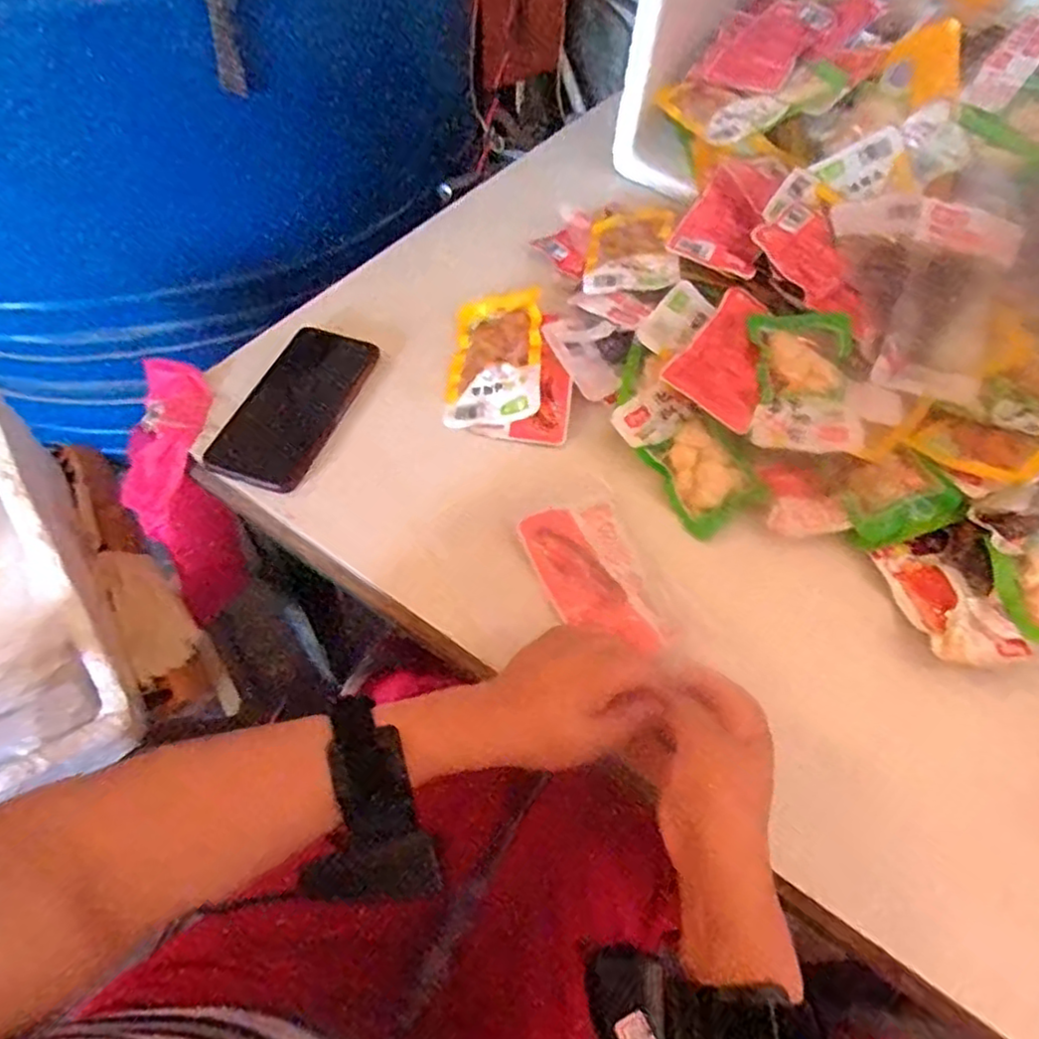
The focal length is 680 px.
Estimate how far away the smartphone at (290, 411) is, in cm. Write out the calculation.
Edge pixels: (345, 336), (241, 480)
True size across the view ≈ 14.7 cm
Size in the image = √((345 − 241)² + (480 − 336)²) = 178 px
Depth = focal length × true size / size in the image = 680 × 14.7 / 178 = 56.2 cm
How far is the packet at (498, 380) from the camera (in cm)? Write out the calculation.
Edge pixels: (494, 294), (494, 427)
True size across the view ≈ 11.5 cm
Size in the image = 427 − 294 = 133 px
Depth = focal length × true size / size in the image = 680 × 11.5 / 133 = 58.8 cm
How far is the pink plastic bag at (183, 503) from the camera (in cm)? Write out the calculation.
Edge pixels: (147, 359), (205, 624)
True size across the view ≈ 22.3 cm
Size in the image = √((205 − 147)² + (624 − 359)²) = 271 px
Depth = focal length × true size / size in the image = 680 × 22.3 / 271 = 56.0 cm
